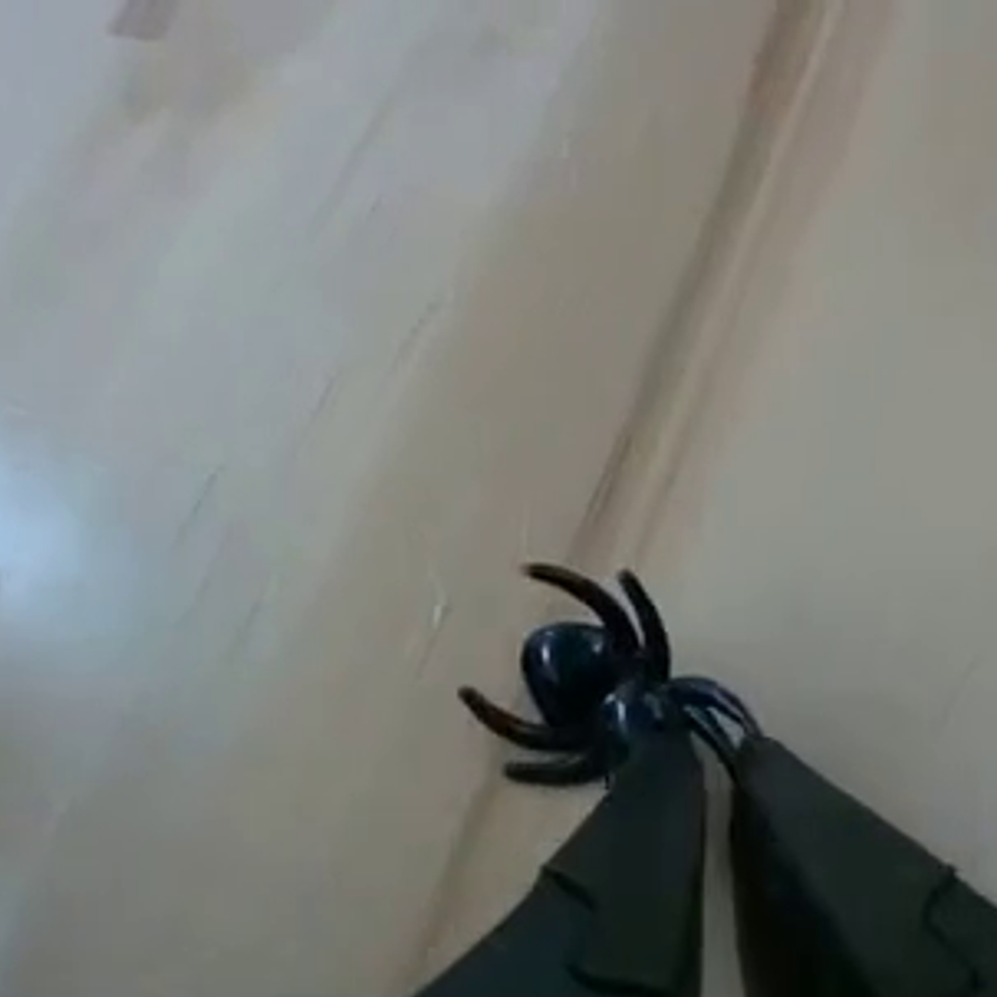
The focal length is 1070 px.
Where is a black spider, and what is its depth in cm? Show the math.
Position in the image: (607, 695)
Edges: (507, 768), (666, 635)
Apparent size = sqrt((666 - 507)**2 + (768 - 635)**2) = 207 px
True size ~ 2.3 cm
Distance = focal length * true size / apparent size = 1070 * 2.3 / 207 = 11.9 cm
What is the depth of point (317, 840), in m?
0.12
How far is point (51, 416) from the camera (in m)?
0.15
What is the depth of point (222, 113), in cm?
16.7
